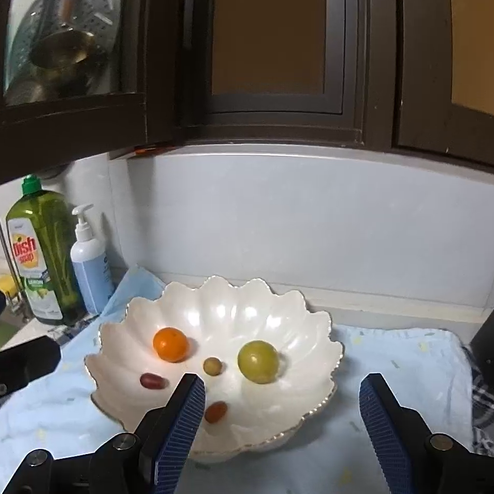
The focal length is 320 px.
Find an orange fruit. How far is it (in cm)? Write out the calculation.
Position in the image: (169, 342)
Edges: (157, 331), (184, 357)
Size in the image = sqrt((184 - 157)^2 + (357 - 331)^2) = 37 px
Actual size: about 4.7 cm
Distance = focal length * actual size / size in the image = 320 * 4.7 / 37 = 40.6 cm
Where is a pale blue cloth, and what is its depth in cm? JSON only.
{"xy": [324, 479], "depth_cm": 25.9}
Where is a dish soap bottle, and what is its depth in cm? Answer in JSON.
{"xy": [89, 257], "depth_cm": 41.7}
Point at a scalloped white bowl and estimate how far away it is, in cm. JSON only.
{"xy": [221, 316], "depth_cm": 44.2}
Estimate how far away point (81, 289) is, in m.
0.44
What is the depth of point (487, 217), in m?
0.35
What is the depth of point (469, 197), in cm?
34.6
